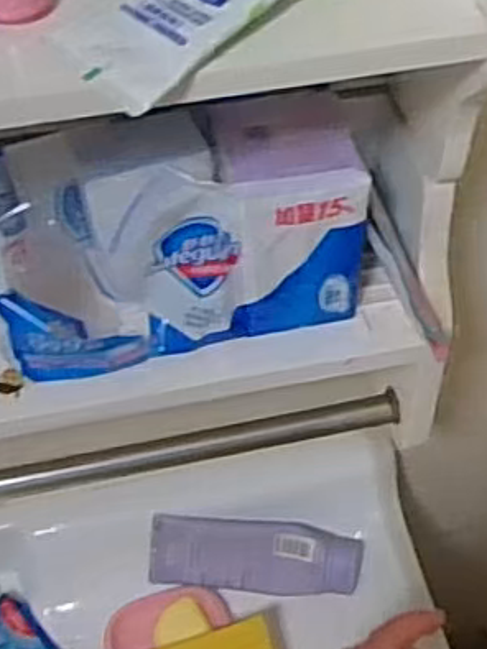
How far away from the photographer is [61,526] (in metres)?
0.78

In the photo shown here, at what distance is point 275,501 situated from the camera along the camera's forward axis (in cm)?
77.4

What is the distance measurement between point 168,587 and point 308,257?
1.262ft

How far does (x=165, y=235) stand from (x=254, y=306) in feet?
0.20

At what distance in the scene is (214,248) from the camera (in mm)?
471

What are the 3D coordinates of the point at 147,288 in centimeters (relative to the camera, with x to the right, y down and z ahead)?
(-4.8, -1.7, 49.4)

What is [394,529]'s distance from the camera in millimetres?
766

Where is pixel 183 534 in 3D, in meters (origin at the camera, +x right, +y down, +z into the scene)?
(-0.047, 0.167, 0.756)

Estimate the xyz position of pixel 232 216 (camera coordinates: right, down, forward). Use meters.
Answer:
(-0.005, -0.049, 0.452)

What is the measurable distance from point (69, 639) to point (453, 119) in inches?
19.98

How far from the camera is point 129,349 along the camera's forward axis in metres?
0.49

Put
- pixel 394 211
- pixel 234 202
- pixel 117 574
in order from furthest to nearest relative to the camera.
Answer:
1. pixel 117 574
2. pixel 394 211
3. pixel 234 202

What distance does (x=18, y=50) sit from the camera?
38.5 centimetres

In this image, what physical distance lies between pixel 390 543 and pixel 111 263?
377mm

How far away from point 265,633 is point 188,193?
1.287ft

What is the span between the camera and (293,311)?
1.657 feet

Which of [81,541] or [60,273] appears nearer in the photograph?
[60,273]

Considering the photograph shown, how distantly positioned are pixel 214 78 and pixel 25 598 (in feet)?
1.67

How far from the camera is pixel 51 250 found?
53.9 cm

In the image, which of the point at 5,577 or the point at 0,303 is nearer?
the point at 0,303

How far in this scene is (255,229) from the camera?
45.2 cm

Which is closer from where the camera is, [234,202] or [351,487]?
[234,202]

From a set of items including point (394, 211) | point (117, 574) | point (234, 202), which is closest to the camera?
point (234, 202)
